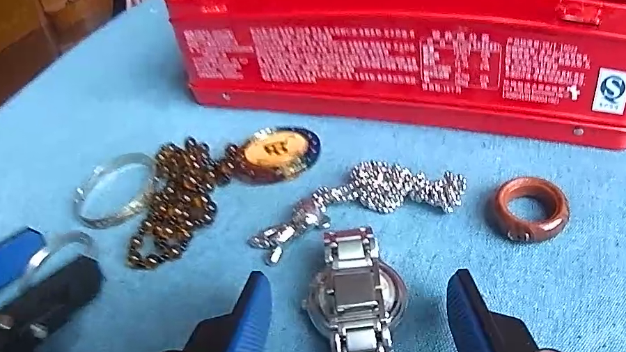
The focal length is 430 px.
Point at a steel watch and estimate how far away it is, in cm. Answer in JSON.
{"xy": [356, 300], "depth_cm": 11.7}
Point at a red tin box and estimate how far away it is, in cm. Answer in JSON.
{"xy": [461, 20], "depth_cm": 15.8}
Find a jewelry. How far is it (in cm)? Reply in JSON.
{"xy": [515, 228], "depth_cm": 14.0}
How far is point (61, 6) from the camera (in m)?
2.465
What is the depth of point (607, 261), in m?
0.130
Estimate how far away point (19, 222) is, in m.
0.179
